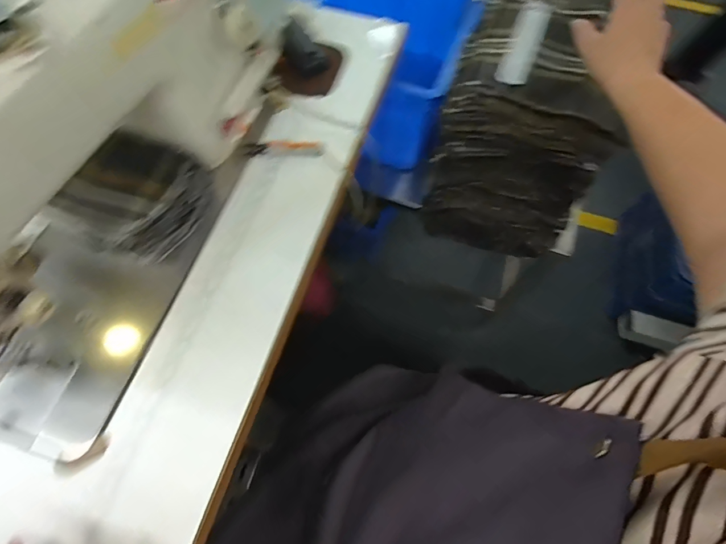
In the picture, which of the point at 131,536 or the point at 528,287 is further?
the point at 528,287

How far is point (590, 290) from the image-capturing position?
1.17m

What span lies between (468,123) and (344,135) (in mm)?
179

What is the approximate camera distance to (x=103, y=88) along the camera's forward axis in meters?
0.33

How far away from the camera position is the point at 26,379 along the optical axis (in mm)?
387

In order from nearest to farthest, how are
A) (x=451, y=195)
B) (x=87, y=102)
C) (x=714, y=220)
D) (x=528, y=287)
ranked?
(x=87, y=102) → (x=714, y=220) → (x=451, y=195) → (x=528, y=287)

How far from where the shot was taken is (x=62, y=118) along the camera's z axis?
0.992 ft

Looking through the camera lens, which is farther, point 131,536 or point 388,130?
point 388,130

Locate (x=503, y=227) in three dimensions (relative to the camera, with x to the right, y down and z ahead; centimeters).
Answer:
(24.5, -7.7, 70.9)

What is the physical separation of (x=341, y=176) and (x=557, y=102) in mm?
297

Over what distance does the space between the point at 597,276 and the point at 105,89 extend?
1.24 metres

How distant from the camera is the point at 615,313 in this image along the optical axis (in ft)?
3.71

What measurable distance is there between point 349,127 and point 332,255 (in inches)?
26.12

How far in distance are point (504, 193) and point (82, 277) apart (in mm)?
582

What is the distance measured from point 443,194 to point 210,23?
0.43 metres

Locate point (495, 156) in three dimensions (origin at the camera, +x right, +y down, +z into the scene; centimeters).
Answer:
(19.2, -16.8, 58.9)

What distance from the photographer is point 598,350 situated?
1134 mm

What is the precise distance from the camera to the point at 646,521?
18.6 centimetres

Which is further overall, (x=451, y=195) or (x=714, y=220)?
(x=451, y=195)

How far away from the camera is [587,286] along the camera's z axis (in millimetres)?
1177

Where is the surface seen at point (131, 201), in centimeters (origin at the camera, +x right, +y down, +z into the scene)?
(-23.9, -7.4, 41.9)

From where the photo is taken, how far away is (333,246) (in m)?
1.17

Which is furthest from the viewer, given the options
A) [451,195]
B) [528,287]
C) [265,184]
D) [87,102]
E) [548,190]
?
[528,287]
